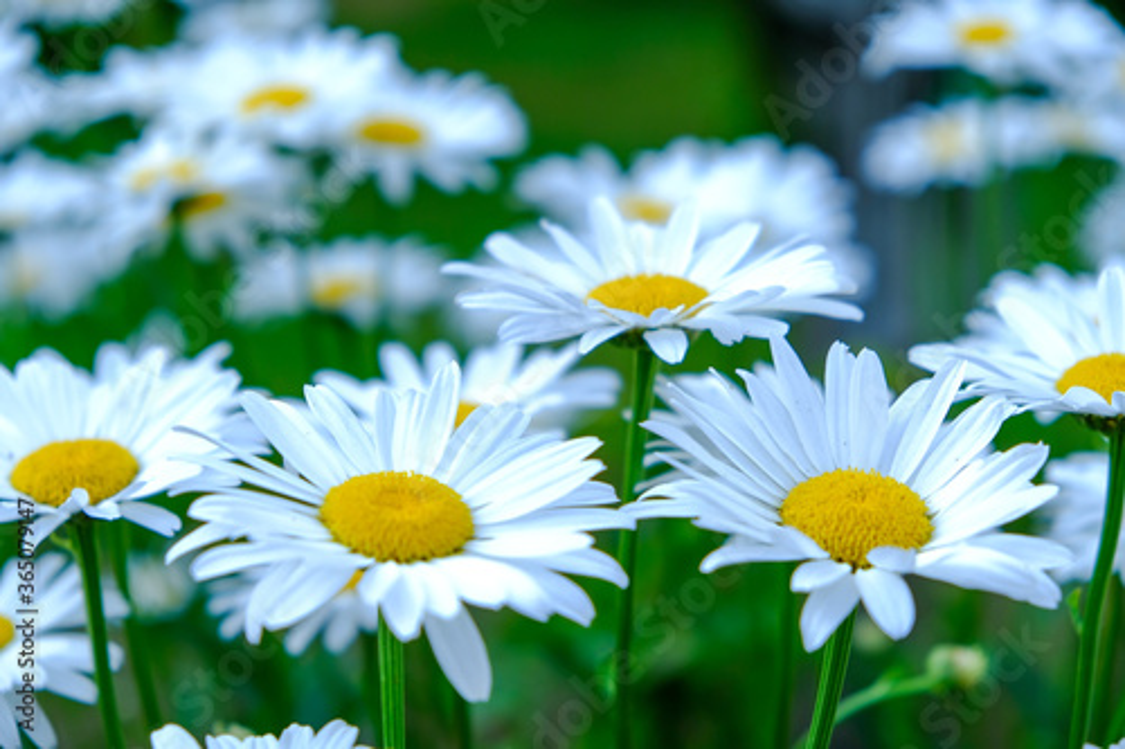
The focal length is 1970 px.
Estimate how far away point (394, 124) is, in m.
0.617
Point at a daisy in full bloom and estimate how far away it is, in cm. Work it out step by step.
Pixel: (408, 518)
Opposite edges: (192, 504), (628, 522)
Apparent size = √((628 − 192)² + (522 − 504)²) = 436 px
Real size ≈ 6.7 cm
Depth = focal length × real size ÷ apparent size = 1970 × 6.7 ÷ 436 = 30.3 cm
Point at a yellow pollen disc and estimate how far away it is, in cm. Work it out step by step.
Pixel: (858, 513)
Opposite edges: (781, 504), (932, 525)
Apparent size = √((932 − 781)² + (525 − 504)²) = 152 px
Real size ≈ 2.4 cm
Depth = focal length × real size ÷ apparent size = 1970 × 2.4 ÷ 152 = 31.1 cm
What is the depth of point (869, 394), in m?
0.325
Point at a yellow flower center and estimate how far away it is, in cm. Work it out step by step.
Pixel: (397, 516)
Opposite edges: (320, 509), (473, 527)
Apparent size = √((473 − 320)² + (527 − 509)²) = 154 px
Real size ≈ 2.4 cm
Depth = focal length × real size ÷ apparent size = 1970 × 2.4 ÷ 154 = 30.7 cm
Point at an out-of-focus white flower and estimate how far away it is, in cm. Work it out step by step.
Pixel: (208, 190)
Opposite edges: (109, 176), (300, 201)
Apparent size = √((300 − 109)² + (201 − 176)²) = 193 px
Real size ≈ 5.7 cm
Depth = focal length × real size ÷ apparent size = 1970 × 5.7 ÷ 193 = 58.2 cm
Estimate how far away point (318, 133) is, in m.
0.555
